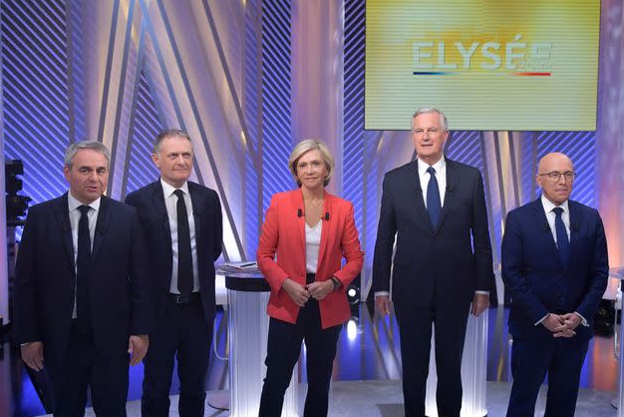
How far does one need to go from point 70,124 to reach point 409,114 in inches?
134

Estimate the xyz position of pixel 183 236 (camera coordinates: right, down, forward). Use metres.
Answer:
(-0.55, 0.12, 2.69)

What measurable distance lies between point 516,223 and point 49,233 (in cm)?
188

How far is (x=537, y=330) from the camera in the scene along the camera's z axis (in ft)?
8.77

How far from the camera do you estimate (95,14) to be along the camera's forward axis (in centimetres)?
600

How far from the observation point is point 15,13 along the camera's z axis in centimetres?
603

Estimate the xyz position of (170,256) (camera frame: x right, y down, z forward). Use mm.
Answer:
(-596, 204, 2666)

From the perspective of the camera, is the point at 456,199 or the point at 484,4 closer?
the point at 456,199

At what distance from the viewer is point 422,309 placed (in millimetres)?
2791

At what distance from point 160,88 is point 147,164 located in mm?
770

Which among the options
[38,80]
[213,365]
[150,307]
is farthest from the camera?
[38,80]

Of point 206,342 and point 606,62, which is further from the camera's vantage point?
point 606,62

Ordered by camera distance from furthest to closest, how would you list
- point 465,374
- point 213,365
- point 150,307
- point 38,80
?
1. point 38,80
2. point 213,365
3. point 465,374
4. point 150,307

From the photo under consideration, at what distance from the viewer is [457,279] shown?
9.12ft

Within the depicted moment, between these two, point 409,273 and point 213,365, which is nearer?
point 409,273

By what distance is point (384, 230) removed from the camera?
9.46 feet

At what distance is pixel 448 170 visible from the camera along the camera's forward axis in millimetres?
2857

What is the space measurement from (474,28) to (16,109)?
4.66 metres

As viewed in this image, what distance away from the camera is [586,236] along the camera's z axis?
8.75 feet

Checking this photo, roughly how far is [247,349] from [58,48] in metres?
4.21

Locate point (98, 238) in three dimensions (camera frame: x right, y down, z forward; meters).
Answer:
(-0.77, 0.11, 2.28)

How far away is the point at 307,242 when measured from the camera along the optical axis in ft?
8.70

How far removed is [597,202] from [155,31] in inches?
188
